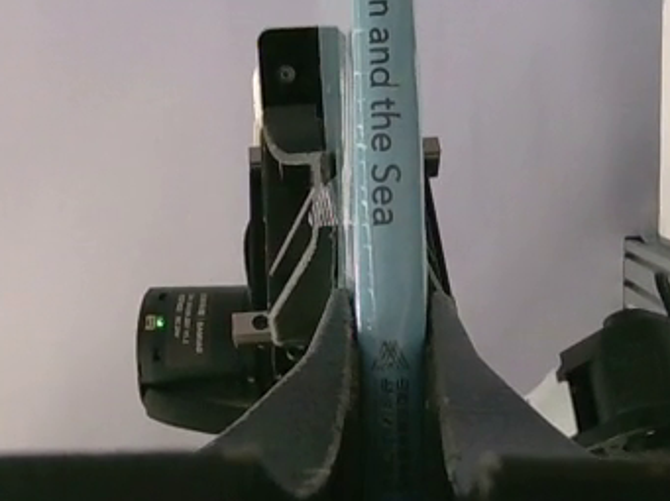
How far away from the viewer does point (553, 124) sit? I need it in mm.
741
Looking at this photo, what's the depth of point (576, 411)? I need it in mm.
462
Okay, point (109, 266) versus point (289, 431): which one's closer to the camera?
point (289, 431)
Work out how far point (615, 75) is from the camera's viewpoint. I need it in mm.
731
